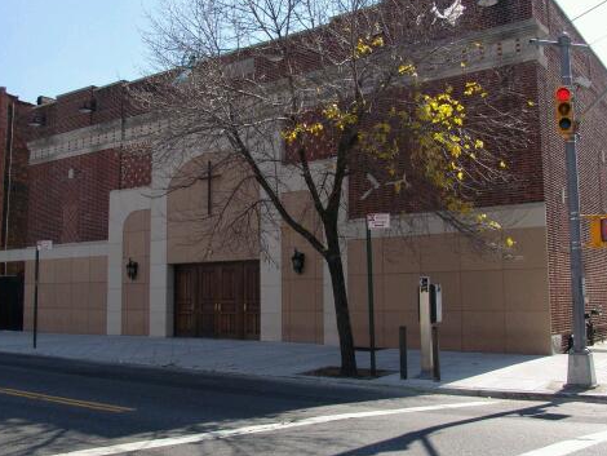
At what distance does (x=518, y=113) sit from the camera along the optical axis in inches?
682

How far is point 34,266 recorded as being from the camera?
29910 millimetres

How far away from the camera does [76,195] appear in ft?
93.4

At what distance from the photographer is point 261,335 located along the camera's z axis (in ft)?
72.0

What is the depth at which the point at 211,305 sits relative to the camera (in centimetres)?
2398

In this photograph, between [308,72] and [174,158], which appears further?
[174,158]

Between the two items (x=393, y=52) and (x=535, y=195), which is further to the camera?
(x=535, y=195)

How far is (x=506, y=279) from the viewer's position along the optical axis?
680 inches

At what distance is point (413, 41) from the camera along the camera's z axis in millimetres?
14715

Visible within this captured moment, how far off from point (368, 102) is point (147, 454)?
8.80 metres

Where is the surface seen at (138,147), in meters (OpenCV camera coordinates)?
(-4.62, -2.25, 19.65)

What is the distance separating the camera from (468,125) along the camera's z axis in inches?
650

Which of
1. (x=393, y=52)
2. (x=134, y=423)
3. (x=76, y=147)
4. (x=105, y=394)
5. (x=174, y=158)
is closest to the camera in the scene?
(x=134, y=423)

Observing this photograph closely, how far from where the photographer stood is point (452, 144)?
1409cm

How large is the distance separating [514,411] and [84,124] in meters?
22.7

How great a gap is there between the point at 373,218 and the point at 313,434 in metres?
6.52

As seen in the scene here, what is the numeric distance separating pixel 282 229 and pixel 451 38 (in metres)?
7.71

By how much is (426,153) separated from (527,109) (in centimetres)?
443

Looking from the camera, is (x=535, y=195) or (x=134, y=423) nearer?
(x=134, y=423)

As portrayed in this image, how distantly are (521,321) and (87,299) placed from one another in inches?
674

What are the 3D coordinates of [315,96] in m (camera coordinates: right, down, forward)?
(0.26, -2.81, 14.97)

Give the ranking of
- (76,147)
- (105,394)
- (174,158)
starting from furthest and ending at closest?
1. (76,147)
2. (174,158)
3. (105,394)

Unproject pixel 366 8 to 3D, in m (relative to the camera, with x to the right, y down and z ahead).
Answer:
(1.34, -4.69, 14.95)
